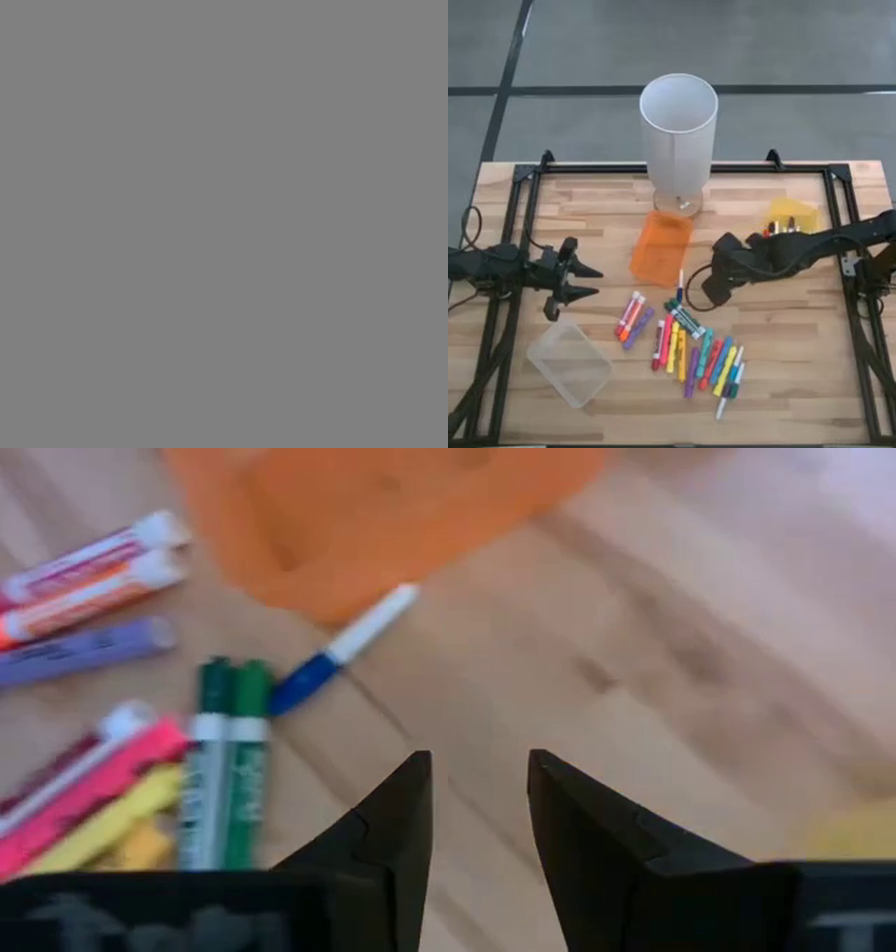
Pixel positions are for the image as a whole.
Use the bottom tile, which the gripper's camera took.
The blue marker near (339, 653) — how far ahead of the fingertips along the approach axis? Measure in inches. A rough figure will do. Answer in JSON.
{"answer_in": 4}
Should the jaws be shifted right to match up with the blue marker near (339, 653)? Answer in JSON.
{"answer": false}
